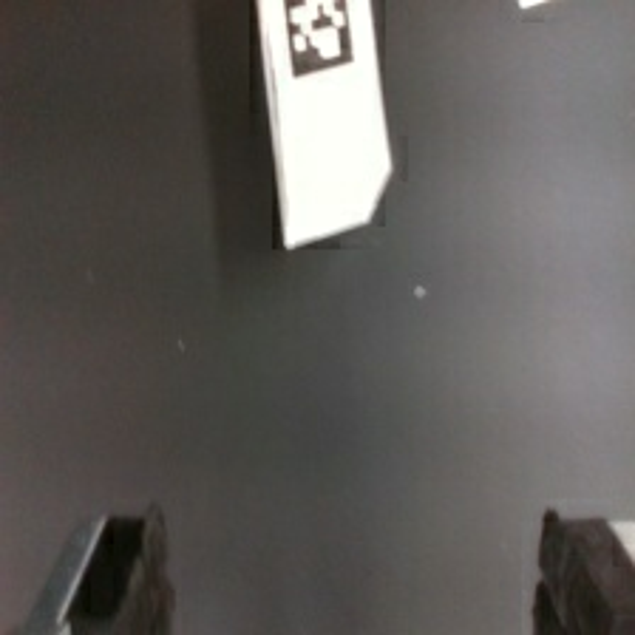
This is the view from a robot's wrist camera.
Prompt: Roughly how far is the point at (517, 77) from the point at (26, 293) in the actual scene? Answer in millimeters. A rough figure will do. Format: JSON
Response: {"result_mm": 182}

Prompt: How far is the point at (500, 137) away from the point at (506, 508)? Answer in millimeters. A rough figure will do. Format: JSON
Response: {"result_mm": 78}

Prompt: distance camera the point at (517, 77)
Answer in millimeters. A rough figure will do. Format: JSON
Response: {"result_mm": 175}

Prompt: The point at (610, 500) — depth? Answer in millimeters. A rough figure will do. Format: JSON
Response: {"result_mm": 161}

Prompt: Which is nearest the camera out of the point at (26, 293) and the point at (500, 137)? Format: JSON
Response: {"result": "point at (26, 293)"}

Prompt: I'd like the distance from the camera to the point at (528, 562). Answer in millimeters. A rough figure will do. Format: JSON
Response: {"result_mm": 156}

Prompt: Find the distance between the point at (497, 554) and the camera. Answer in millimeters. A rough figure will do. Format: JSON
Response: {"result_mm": 155}

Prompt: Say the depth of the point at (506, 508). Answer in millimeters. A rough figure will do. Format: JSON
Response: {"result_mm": 157}

